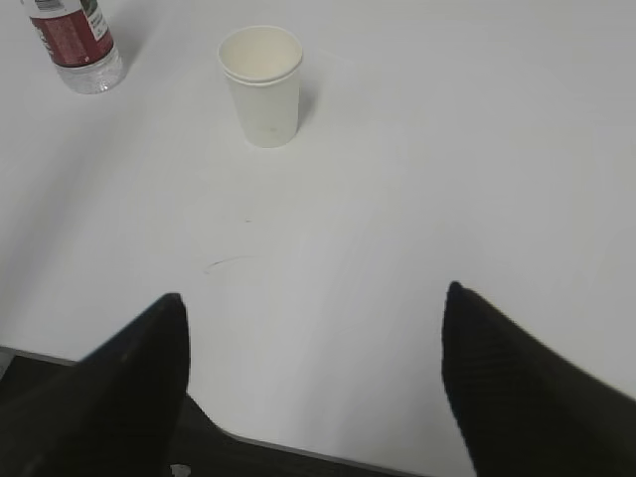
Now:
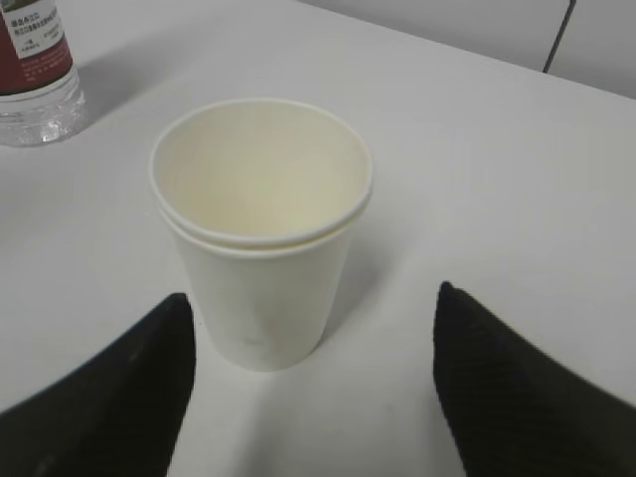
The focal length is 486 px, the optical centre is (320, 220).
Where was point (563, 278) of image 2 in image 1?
[391, 80]
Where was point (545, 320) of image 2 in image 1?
[384, 98]
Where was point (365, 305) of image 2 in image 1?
[310, 114]
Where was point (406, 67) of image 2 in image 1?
out of view
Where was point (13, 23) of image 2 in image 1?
[91, 22]
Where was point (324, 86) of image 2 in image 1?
[246, 11]
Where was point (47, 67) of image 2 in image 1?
[106, 43]
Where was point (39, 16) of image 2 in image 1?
[99, 16]
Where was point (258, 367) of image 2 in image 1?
[276, 144]
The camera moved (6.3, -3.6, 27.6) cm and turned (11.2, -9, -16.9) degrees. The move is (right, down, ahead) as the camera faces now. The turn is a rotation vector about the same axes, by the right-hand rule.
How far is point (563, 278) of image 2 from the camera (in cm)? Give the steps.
In image 1: (391, 80)
Lens distortion: small
Corrected for the turn = (391, 80) rotated by (-11.2, 9, 16.9) degrees = (492, 212)
Parallax in x = 492 - 563 = -71 px
Pixels from centre = 492 - 320 = 172 px
Depth = (focal length * move right - pixels from centre * move ahead) / parallax = (486 * 6.3 - 172 * 27.6) / (-71) = (3061.8 - 4747.2) / (-71) = -1685.4 / (-71) = 23.7 cm
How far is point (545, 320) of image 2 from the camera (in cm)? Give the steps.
In image 1: (384, 98)
Lens distortion: small
Corrected for the turn = (384, 98) rotated by (-11.2, 9, 16.9) degrees = (480, 227)
Parallax in y = 227 - 320 = -93 px
Pixels from centre = 227 - 220 = 7 px
Depth = (focal length * move down - pixels from centre * move ahead) / parallax = (486 * (-3.6) - 7 * 27.6) / (-93) = (-1749.6 - 193.2) / (-93) = -1942.8 / (-93) = 20.9 cm
